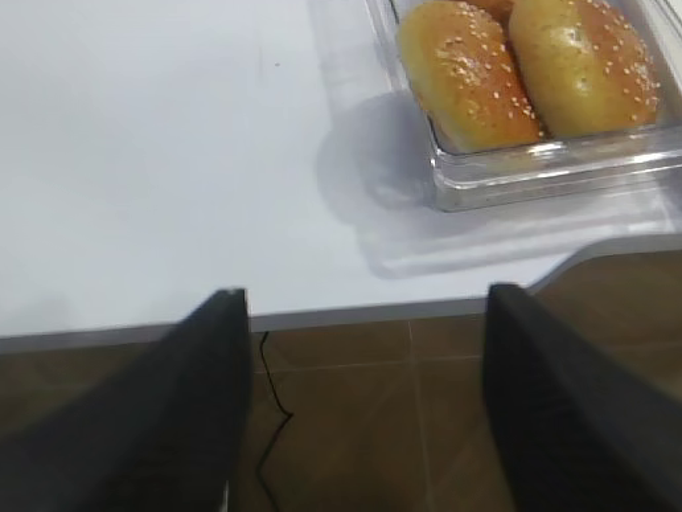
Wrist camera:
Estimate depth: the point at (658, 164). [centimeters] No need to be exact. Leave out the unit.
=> 29
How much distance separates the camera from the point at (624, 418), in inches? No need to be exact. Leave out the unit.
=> 3
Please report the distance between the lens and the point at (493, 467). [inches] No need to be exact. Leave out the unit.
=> 42
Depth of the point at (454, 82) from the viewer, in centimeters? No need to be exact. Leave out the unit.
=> 28
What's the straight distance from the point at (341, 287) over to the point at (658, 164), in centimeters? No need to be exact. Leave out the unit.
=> 15
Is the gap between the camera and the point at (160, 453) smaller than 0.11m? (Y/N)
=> Y
